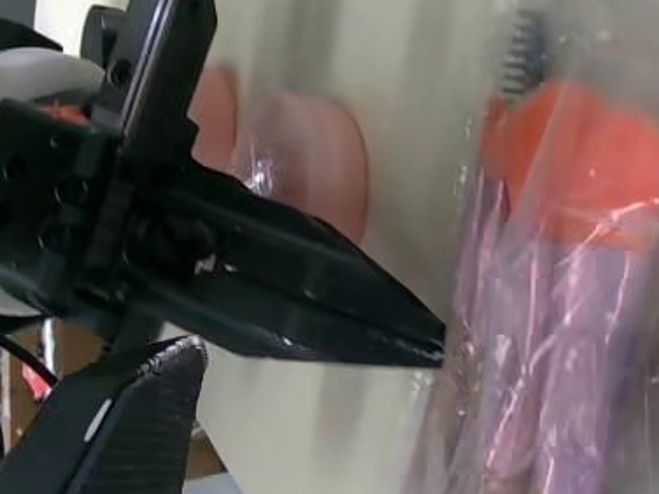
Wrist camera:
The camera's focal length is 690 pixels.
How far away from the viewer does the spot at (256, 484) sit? About 202 millimeters.
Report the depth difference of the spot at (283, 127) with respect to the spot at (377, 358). About 68 millimeters.
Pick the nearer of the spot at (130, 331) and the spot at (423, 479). The spot at (423, 479).
